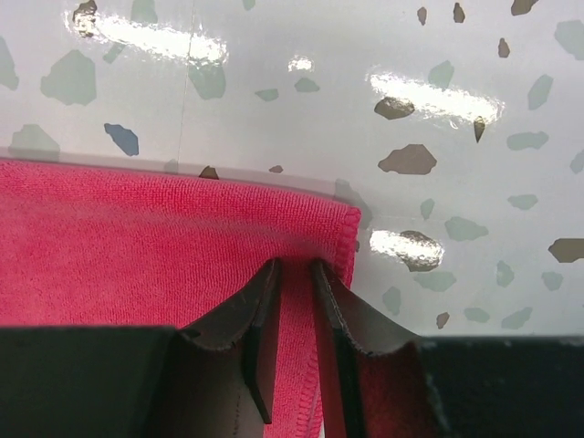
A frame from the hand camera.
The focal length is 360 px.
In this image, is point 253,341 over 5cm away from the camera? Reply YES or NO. YES
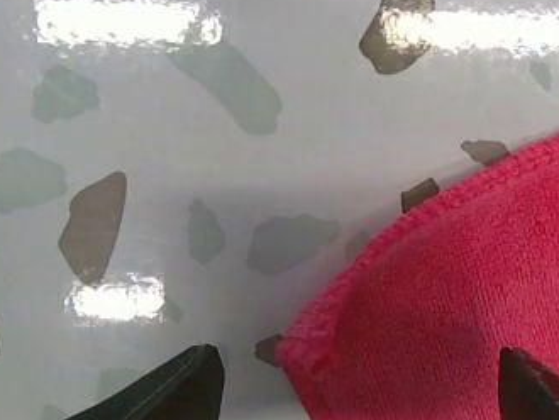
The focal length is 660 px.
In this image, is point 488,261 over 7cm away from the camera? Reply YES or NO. YES
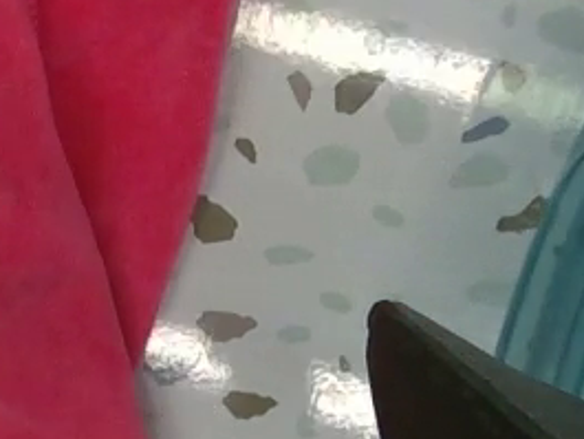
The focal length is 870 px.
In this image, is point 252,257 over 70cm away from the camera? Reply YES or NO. NO
